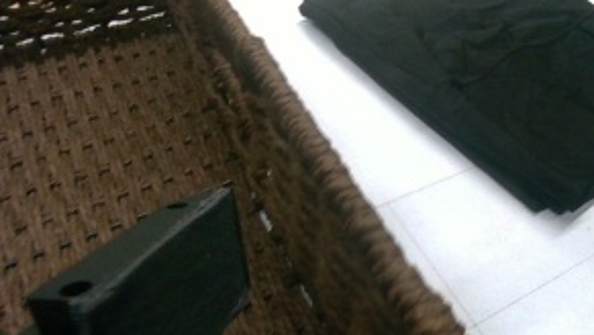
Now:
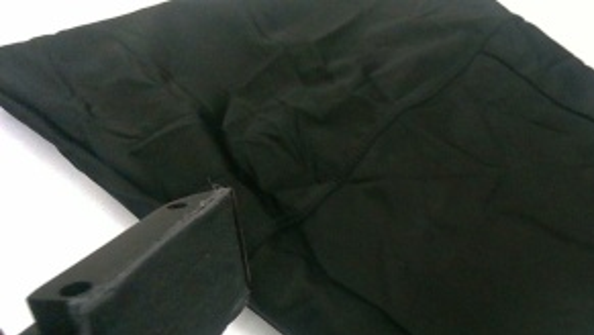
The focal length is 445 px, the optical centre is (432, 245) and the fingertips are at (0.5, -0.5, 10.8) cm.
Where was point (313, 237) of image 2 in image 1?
[468, 92]
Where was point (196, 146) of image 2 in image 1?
[413, 43]
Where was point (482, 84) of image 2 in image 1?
[575, 43]
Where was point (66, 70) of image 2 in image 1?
[348, 4]
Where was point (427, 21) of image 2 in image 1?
[545, 9]
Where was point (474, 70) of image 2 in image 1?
[571, 36]
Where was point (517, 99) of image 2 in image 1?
out of view
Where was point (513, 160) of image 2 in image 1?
[586, 81]
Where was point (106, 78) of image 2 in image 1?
[366, 9]
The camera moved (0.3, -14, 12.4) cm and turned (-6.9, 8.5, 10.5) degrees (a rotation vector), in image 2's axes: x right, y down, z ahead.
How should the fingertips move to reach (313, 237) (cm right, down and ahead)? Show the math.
Match in image 1: (468, 92)
Lens distortion: small
Corrected for the turn = (468, 92) rotated by (6.9, -8.5, -10.5) degrees = (367, 31)
Shift in y = 31 − 237 = -206 px
Pixels from centre = 31 − 245 = -214 px
Depth = (focal length × move down − pixels from centre × move ahead) / shift = (445 × (-14) − (-214) × 12.4) / (-206) = (-6230 − (-2653.6)) / (-206) = -3576.4 / (-206) = 17.4 cm
Right of the camera = (x − centre x) × depth / focal length = (313 − 432) × 17.4 / 445 = -4.7 cm
Down from the camera = (y − centre y) × depth / focal length = (237 − 245) × 17.4 / 445 = -0.3 cm
From the fingertips = (right, down, depth) − fingertips = (-4.7, -0.3, 17.4) − (0.5, -0.5, 10.8) = (-5.2, 0.2, 6.6) cm
Would closing now pinch that exact spot? no
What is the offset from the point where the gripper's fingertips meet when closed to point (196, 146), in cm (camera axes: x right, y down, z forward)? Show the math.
Match in image 1: (413, 43)
Lens distortion: small
Corrected for the turn = (413, 43) rotated by (6.9, -8.5, -10.5) degrees = (297, -18)
Shift in y = -18 − 146 = -164 px
Pixels from centre = -18 − 245 = -263 px
Depth = (focal length × move down − pixels from centre × move ahead) / shift = (445 × (-14) − (-263) × 12.4) / (-164) = (-6230 − (-3261.2)) / (-164) = -2968.8 / (-164) = 18.1 cm
Right of the camera = (x − centre x) × depth / focal length = (196 − 432) × 18.1 / 445 = -9.6 cm
Down from the camera = (y − centre y) × depth / focal length = (146 − 245) × 18.1 / 445 = -4.0 cm
From the fingertips = (right, down, depth) − fingertips = (-9.6, -4.0, 18.1) − (0.5, -0.5, 10.8) = (-10.1, -3.5, 7.3) cm
Would closing now pinch that exact spot? no
